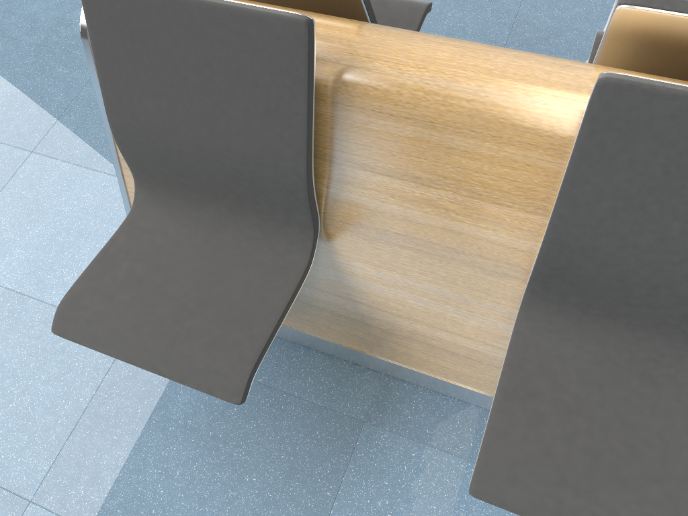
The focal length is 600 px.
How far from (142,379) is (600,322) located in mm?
1202

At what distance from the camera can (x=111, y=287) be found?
53.6 inches

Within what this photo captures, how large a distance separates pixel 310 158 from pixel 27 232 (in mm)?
1263

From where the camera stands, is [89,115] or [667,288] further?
[89,115]

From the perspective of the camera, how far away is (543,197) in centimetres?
111

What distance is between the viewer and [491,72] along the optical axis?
1.06 metres

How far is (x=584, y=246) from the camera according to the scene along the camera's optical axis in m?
1.06

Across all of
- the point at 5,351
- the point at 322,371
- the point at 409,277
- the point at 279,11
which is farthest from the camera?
the point at 5,351

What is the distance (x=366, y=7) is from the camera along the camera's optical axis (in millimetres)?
1253

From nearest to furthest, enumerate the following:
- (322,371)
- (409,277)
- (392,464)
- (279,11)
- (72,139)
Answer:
(279,11) → (409,277) → (392,464) → (322,371) → (72,139)

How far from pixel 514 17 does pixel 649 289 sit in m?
1.54

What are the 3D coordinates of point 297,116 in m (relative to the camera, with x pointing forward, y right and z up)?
(1.13, -0.09, 0.27)

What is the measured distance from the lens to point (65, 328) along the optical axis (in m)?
1.33

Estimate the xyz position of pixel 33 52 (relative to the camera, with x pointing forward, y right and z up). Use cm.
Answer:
(244, -127, 84)

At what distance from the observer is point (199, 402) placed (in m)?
1.63

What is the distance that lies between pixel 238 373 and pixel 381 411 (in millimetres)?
496

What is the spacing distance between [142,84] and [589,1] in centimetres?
182

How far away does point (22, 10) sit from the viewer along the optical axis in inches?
102

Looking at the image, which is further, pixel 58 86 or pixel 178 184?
pixel 58 86

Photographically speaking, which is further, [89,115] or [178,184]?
[89,115]

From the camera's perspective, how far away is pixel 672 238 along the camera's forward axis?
38.9 inches

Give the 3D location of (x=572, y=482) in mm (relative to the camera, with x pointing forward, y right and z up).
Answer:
(1061, 407, -399)

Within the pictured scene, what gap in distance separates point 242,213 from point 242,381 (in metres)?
0.40
